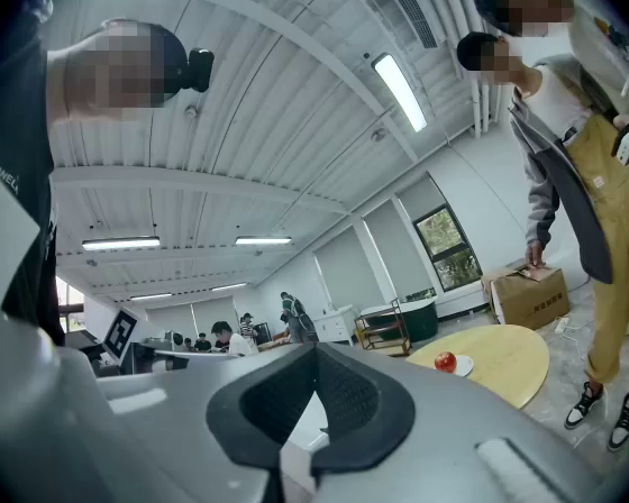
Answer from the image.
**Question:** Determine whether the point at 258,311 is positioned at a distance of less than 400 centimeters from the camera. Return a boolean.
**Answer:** False

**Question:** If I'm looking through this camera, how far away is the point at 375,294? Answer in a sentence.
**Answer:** The image puts the point at 375,294 at a depth of 349 centimeters.

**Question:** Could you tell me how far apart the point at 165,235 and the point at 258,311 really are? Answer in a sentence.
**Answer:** The distance of the point at 165,235 from the point at 258,311 is about 416 centimeters.

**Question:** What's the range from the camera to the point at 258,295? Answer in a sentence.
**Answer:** Measured from the camera, the point at 258,295 is 596 centimeters away.

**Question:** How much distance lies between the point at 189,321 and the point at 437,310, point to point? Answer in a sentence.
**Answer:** The Euclidean distance from the point at 189,321 to the point at 437,310 measures 690 centimeters.

